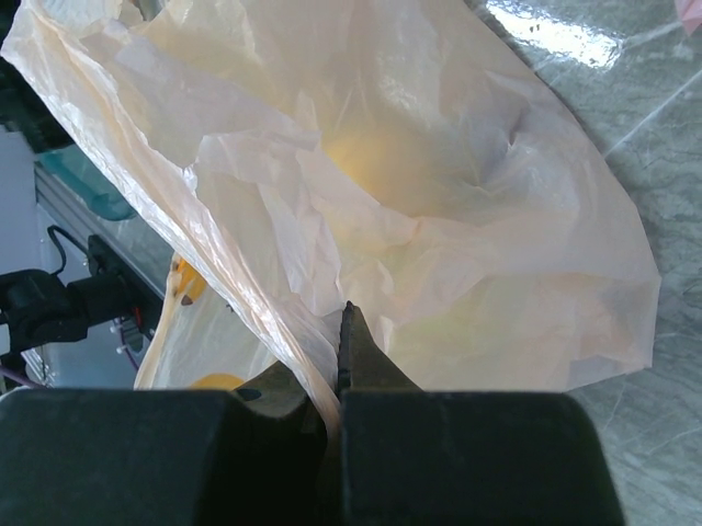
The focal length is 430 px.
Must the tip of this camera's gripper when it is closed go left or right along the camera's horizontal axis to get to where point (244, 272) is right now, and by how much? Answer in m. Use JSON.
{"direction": "left", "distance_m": 0.021}

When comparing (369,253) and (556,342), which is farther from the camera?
(556,342)

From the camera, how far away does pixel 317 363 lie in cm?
9.4

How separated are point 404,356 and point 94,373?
29.09 inches

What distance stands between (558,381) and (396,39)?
0.217 metres

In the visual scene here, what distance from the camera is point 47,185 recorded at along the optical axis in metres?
0.673

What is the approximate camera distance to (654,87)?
198 mm

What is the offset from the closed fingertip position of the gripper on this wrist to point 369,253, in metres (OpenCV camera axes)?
(0.010, -0.022, 0.066)

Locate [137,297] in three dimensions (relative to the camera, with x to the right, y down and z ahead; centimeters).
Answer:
(-29.0, 4.8, 56.1)

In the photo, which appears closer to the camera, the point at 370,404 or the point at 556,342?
the point at 370,404

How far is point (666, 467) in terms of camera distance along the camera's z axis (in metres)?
0.236

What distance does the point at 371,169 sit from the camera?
26.3cm

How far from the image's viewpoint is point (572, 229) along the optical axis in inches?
8.76

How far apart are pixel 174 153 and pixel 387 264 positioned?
131mm

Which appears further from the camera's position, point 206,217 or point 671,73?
point 671,73

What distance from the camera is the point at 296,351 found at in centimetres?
9.5

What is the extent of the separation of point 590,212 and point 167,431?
233 millimetres

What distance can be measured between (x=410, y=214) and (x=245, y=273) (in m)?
0.170

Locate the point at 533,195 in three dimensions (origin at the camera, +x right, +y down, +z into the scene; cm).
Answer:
(9.4, -3.5, 23.1)

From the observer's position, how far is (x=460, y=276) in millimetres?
227

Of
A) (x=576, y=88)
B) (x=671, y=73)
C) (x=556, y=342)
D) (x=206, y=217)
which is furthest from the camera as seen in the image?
(x=556, y=342)

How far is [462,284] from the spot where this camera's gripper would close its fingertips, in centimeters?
9.9

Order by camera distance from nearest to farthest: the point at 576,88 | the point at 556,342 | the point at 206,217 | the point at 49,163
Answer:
the point at 206,217 → the point at 576,88 → the point at 556,342 → the point at 49,163

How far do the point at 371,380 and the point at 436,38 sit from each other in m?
0.220

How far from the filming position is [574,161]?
0.723 ft

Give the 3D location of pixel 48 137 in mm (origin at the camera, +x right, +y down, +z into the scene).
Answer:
(-214, -85, 294)

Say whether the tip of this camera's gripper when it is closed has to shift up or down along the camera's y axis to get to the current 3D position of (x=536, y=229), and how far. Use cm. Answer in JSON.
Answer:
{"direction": "up", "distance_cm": 3.5}
